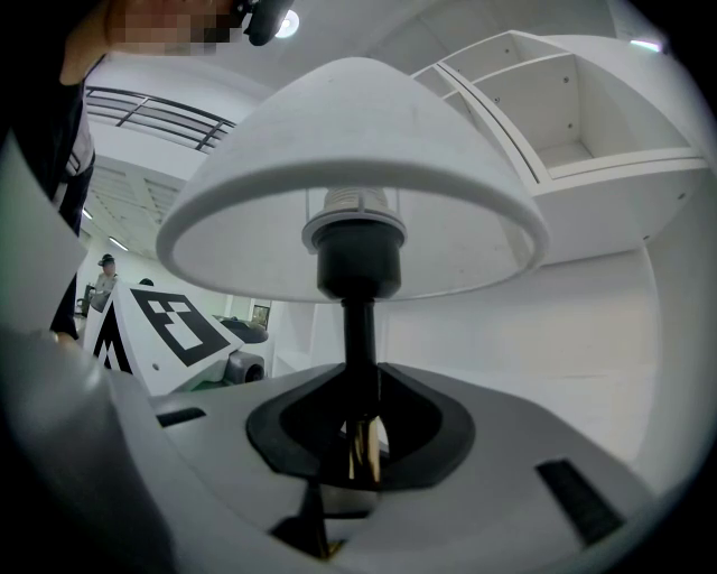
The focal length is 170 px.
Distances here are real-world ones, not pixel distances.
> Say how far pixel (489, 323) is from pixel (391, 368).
Around 34.8 cm, point to point.
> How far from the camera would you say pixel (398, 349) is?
47.4 cm or so.
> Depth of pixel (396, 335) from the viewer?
About 49.1 cm from the camera.
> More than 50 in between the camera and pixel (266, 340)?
no
